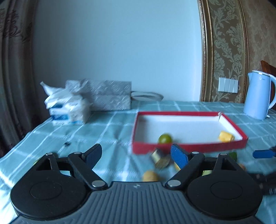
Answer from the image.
- At what distance from the camera does the green round fruit near (165,138) appear?
- 28.4 centimetres
- At what distance from the camera does the surface at (78,17) appear?
- 63.9 centimetres
- At what distance from the camera does the grey bag near (110,96) appear?
- 52.6 centimetres
